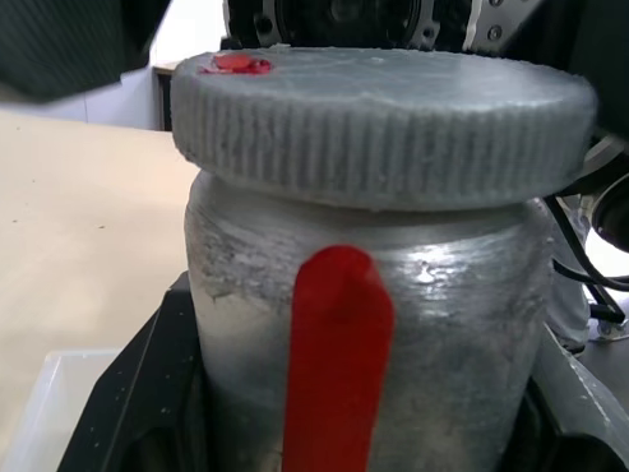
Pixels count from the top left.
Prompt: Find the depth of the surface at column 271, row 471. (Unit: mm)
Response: About 62 millimeters

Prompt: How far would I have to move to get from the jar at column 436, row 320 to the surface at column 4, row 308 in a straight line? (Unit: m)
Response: About 0.363 meters

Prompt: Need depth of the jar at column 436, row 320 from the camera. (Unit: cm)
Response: About 5.5 centimeters

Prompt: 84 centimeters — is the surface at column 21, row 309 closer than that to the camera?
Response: Yes

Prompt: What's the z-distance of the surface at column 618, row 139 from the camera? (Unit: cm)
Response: About 5.8 centimeters

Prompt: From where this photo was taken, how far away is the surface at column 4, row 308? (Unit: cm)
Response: About 33.6 centimeters

